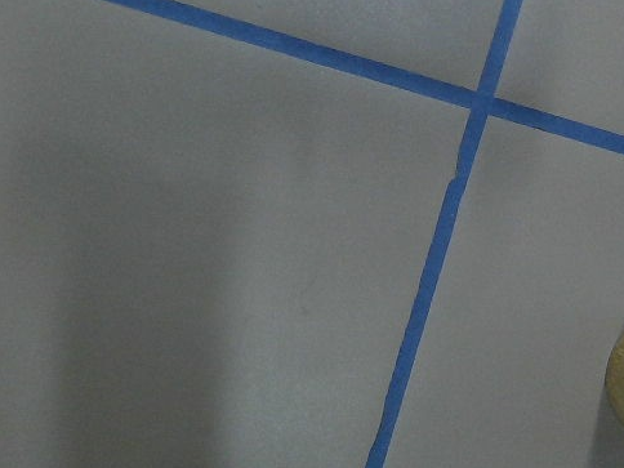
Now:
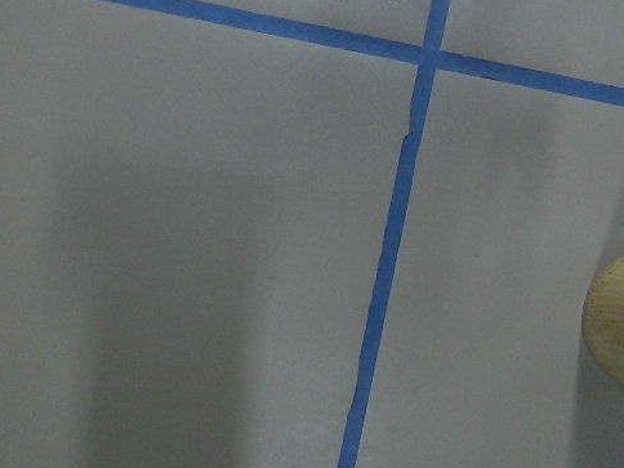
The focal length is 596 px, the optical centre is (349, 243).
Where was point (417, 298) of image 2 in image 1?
[448, 341]
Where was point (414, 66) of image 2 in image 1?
[466, 110]
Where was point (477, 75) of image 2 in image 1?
[528, 124]
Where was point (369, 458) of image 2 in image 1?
out of view
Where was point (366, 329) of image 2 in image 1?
[395, 369]
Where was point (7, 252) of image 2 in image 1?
[36, 266]
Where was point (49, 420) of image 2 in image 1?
[68, 439]
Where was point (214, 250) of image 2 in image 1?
[249, 280]
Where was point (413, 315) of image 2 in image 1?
[442, 358]
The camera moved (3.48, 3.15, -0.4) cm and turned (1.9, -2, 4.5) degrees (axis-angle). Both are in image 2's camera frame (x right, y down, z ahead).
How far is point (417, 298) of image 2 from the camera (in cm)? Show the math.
Same point in image 1: (448, 341)
Lens distortion: small
Corrected for the turn = (448, 341) rotated by (-1.9, 2, -4.5) degrees = (478, 353)
Disparity in x = 478 − 417 = 61 px
Pixels from centre = 478 − 349 = 129 px
Depth = (focal length × move right − pixels from centre × move ahead) ÷ disparity = (596 × 3.48 − 129 × (-0.4)) ÷ 61 = (2074.08 − (-51.6)) ÷ 61 = 2125.68 ÷ 61 = 34.8 cm
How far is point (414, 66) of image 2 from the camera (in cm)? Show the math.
Same point in image 1: (466, 110)
Lens distortion: small
Corrected for the turn = (466, 110) rotated by (-1.9, 2, -4.5) degrees = (477, 120)
Disparity in x = 477 − 414 = 63 px
Pixels from centre = 477 − 349 = 128 px
Depth = (focal length × move right − pixels from centre × move ahead) ÷ disparity = (596 × 3.48 − 128 × (-0.4)) ÷ 63 = (2074.08 − (-51.2)) ÷ 63 = 2125.28 ÷ 63 = 33.7 cm
